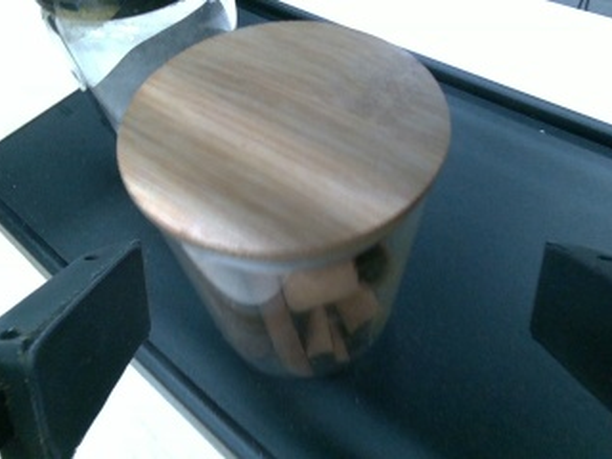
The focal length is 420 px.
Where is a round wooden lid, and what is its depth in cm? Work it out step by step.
Location: (285, 129)
Endpoints: (119, 142), (448, 142)
Apparent span = 448 - 119 = 329 px
Actual span ≈ 6.5 cm
Depth = focal length · actual span / apparent span = 420 · 6.5 / 329 = 8.3 cm
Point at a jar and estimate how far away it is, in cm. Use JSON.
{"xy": [121, 35], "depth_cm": 11.5}
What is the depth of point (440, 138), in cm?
7.9
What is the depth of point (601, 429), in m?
0.125
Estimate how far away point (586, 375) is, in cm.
8.0
